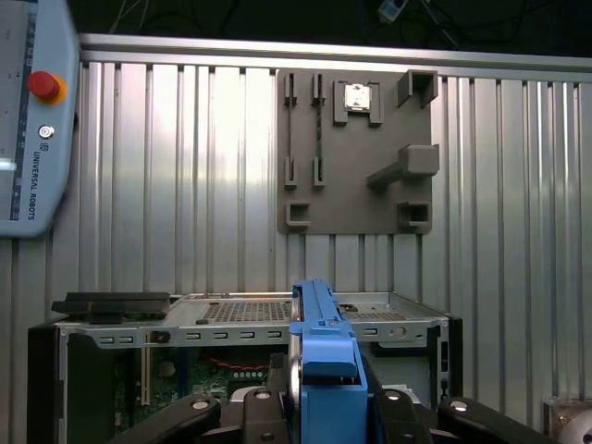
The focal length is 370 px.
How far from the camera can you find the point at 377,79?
0.485 metres

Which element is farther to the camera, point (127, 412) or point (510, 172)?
point (510, 172)

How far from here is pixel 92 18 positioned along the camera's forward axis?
1287 millimetres

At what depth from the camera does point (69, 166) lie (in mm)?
458

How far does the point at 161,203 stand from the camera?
1.534 feet

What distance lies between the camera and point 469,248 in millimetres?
502

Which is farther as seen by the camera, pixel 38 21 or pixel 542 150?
pixel 542 150

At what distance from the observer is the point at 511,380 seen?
501mm

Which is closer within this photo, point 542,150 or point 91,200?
point 91,200

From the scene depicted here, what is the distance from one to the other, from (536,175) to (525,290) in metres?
0.164

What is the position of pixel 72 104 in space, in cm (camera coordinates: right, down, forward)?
(-26.7, -14.5, 43.2)

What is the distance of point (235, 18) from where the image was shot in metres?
1.318

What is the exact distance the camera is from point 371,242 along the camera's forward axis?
0.490 m

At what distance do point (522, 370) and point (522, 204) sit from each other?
0.231 meters

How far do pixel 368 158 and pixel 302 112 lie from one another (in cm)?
10.5

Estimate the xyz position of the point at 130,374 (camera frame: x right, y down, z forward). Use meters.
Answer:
(-0.198, 0.177, 0.434)

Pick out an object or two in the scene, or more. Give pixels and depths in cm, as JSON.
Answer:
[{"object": "open case", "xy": [249, 319], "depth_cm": 32.1}, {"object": "disk", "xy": [295, 377], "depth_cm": 12.7}, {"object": "red button", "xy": [42, 85], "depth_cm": 40.5}, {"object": "plate", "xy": [355, 157], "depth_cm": 48.1}]

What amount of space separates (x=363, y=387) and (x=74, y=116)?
47.9cm
